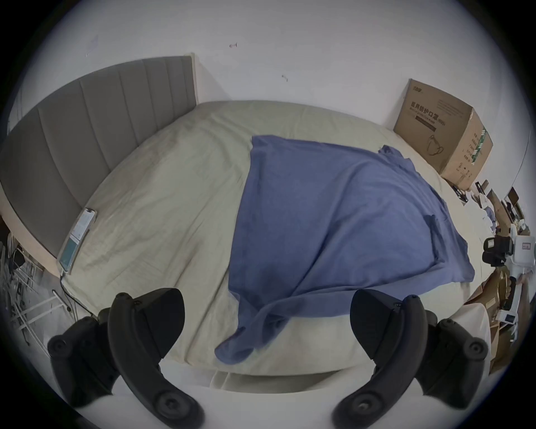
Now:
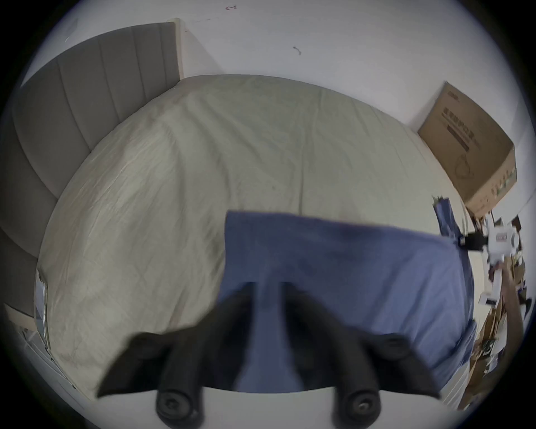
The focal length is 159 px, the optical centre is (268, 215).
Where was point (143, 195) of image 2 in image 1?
[200, 155]
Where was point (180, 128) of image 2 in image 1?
[214, 130]
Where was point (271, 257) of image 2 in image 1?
[273, 169]
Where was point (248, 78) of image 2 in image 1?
[250, 102]
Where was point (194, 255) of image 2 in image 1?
[235, 171]
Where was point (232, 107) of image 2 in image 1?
[244, 120]
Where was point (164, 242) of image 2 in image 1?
[218, 168]
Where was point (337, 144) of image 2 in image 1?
[310, 135]
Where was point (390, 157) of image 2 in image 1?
[353, 140]
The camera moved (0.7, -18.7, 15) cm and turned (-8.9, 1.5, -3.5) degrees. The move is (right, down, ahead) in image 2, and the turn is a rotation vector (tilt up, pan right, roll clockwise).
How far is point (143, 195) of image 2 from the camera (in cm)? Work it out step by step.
Match in image 1: (200, 155)
Lens distortion: too large to triangulate
Depth by eye ≈ 17.6 cm
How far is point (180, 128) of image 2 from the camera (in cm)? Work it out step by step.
Match in image 1: (214, 130)
Lens distortion: too large to triangulate
Depth by eye ≈ 26.0 cm
